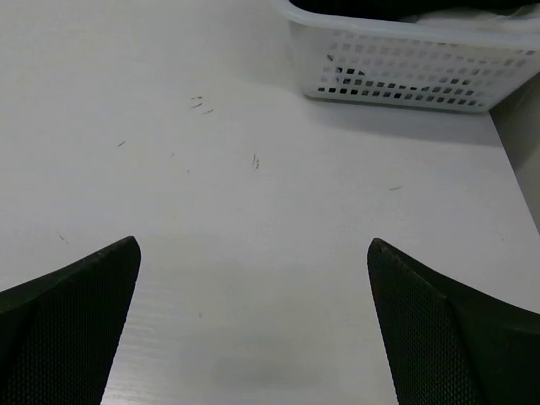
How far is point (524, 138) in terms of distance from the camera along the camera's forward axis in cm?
38.3

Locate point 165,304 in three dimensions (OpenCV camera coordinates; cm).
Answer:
(-6.8, 6.7, 25.7)

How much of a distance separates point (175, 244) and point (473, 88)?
298 mm

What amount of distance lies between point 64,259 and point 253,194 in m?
0.14

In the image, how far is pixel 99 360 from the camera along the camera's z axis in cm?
11.5

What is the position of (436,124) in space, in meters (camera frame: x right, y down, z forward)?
(0.161, -0.076, 0.378)

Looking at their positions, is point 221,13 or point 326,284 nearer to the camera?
point 326,284

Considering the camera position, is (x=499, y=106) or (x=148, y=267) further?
(x=499, y=106)

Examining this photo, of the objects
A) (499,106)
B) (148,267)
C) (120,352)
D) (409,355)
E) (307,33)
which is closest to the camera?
(409,355)

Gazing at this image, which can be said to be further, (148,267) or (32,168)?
(32,168)

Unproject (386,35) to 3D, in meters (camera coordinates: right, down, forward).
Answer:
(0.088, -0.126, 0.293)

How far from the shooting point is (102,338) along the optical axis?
0.382 feet

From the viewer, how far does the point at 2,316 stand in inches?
2.97

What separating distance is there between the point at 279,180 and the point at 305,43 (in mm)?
116

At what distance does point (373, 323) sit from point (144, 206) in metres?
0.18

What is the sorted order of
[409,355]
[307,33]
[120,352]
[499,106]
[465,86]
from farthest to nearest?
[499,106]
[465,86]
[307,33]
[120,352]
[409,355]

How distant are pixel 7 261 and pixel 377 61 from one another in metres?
0.32

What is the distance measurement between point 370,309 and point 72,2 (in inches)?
18.64

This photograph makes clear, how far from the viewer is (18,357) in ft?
0.26

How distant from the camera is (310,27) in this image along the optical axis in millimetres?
300

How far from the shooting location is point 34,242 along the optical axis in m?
0.28

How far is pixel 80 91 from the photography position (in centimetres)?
36.8

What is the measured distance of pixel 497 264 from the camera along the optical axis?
0.958 feet
